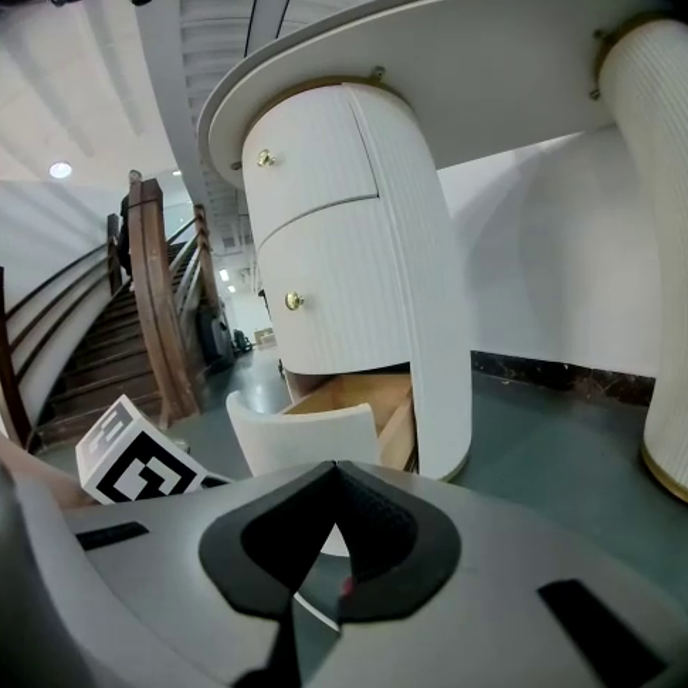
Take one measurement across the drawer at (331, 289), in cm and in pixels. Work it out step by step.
Real size: about 21.9 cm
Edges: (317, 212), (346, 370)
Apparent size = sqrt((346 - 317)^2 + (370 - 212)^2) = 161 px
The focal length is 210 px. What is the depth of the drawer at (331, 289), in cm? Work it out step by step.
Depth = focal length * real size / apparent size = 210 * 21.9 / 161 = 28.6 cm
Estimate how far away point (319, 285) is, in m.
0.278
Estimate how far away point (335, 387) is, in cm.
47.9
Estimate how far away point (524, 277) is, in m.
0.556
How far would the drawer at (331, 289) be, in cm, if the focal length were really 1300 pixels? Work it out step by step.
Depth = focal length * real size / apparent size = 1300 * 21.9 / 161 = 176.8 cm
